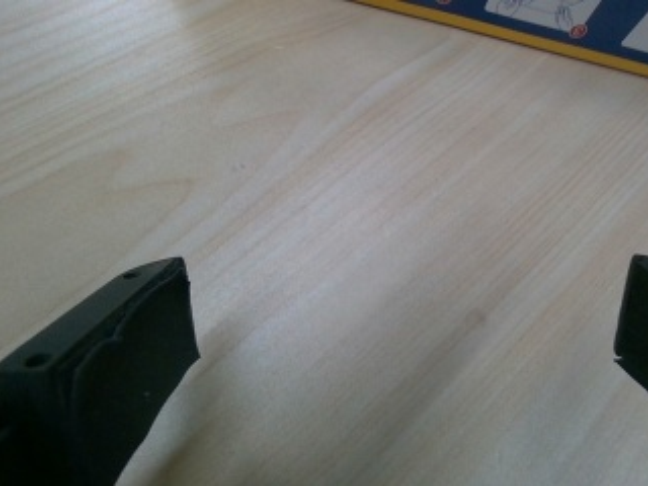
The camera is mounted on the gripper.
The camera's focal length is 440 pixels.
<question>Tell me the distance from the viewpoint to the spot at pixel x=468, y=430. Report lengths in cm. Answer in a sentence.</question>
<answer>Seen from the camera, the spot at pixel x=468, y=430 lies at a depth of 11.4cm.</answer>
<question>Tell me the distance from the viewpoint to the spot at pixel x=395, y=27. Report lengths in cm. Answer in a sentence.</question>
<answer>Seen from the camera, the spot at pixel x=395, y=27 lies at a depth of 16.7cm.</answer>
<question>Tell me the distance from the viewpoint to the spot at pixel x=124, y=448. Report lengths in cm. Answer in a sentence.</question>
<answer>Seen from the camera, the spot at pixel x=124, y=448 lies at a depth of 7.0cm.</answer>
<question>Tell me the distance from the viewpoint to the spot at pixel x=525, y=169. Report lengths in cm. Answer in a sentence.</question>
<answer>Seen from the camera, the spot at pixel x=525, y=169 lies at a depth of 14.6cm.</answer>
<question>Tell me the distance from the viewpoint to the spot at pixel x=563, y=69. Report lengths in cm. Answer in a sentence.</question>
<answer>Seen from the camera, the spot at pixel x=563, y=69 lies at a depth of 16.6cm.</answer>
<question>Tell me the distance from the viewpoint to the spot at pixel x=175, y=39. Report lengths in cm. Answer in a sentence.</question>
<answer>Seen from the camera, the spot at pixel x=175, y=39 lies at a depth of 15.8cm.</answer>
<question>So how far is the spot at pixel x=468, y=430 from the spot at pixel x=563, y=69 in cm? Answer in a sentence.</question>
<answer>Measured point to point, the spot at pixel x=468, y=430 and the spot at pixel x=563, y=69 are 14.1cm apart.</answer>
